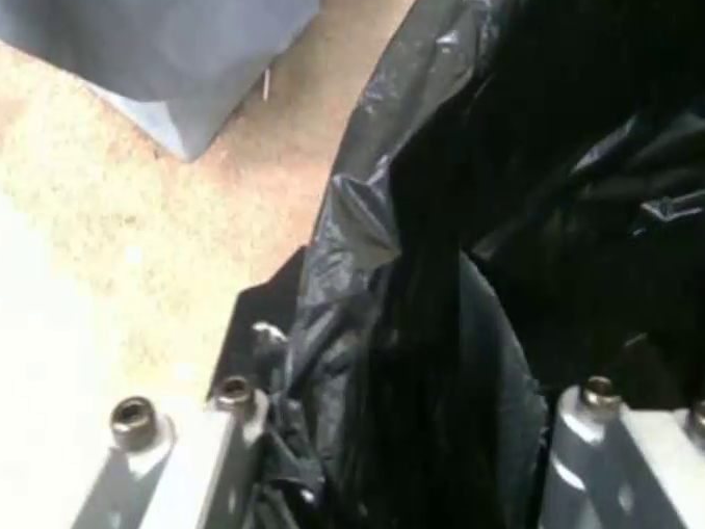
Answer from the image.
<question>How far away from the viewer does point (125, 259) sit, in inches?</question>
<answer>Roughly 14.4 inches from the viewpoint.</answer>
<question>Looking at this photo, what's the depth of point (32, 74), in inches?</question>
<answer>Roughly 17.5 inches from the viewpoint.</answer>
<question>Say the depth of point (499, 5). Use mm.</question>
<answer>That's 114 millimetres.</answer>
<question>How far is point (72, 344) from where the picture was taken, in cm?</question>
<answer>Somewhere near 34.3 centimetres.</answer>
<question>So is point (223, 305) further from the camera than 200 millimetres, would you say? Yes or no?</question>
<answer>yes</answer>
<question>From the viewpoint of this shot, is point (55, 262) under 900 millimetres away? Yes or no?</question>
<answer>yes</answer>
